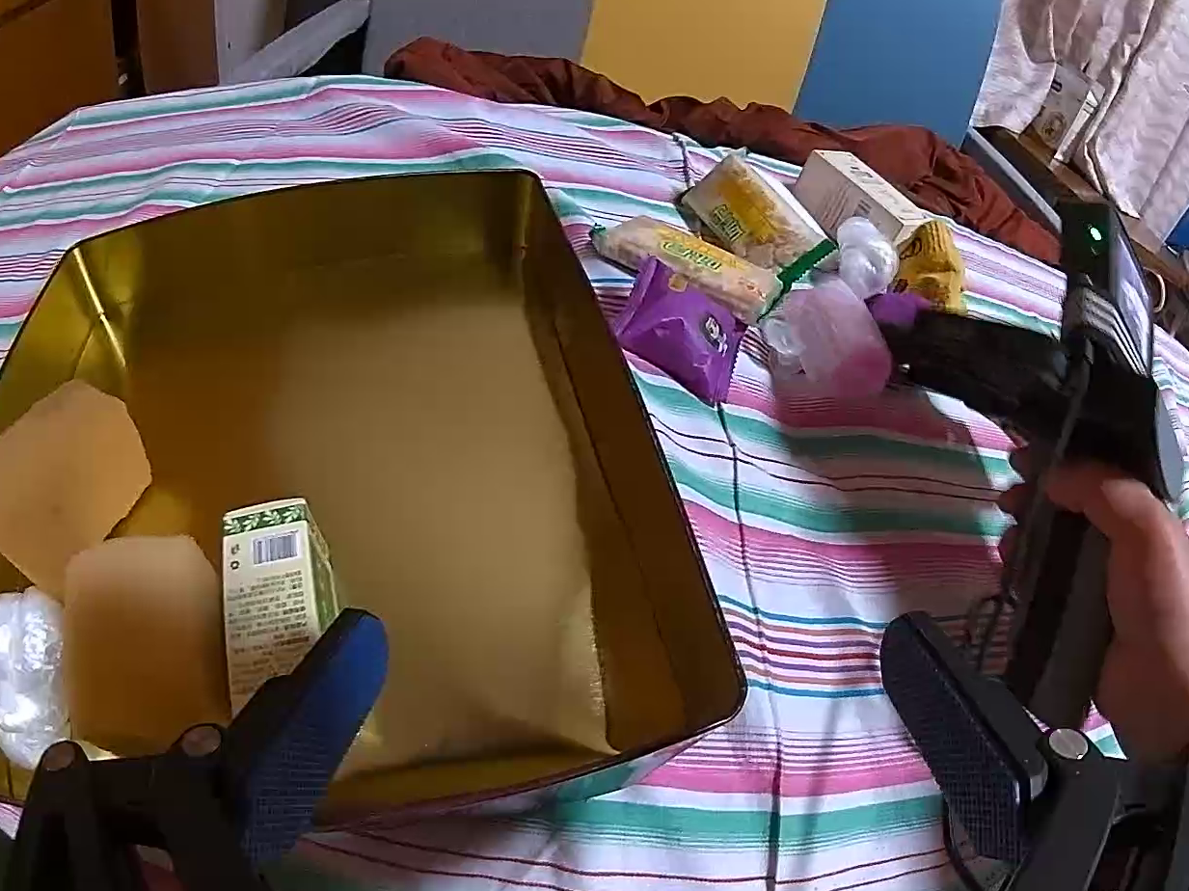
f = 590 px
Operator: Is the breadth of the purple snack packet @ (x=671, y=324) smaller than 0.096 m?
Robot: yep
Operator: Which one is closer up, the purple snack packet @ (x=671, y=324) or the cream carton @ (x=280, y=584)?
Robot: cream carton
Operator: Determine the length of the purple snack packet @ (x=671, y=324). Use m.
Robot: 0.059
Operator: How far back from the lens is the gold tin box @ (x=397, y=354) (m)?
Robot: 0.259
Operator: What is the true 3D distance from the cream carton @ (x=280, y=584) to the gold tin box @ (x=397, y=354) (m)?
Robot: 0.139
